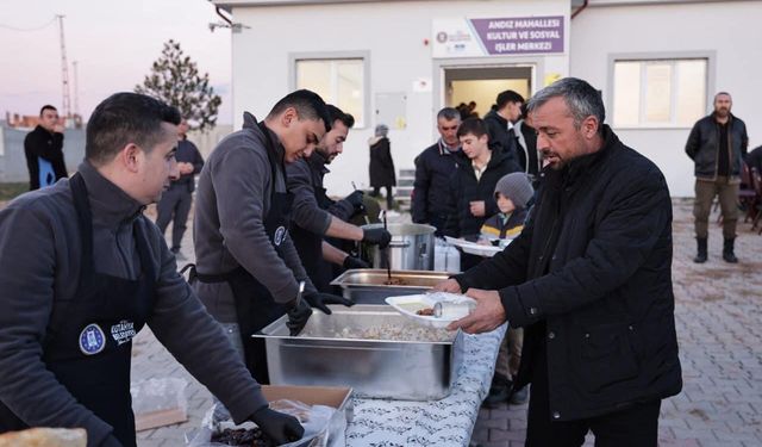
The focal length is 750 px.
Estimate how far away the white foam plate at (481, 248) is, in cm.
393.8
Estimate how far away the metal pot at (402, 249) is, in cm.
403.5
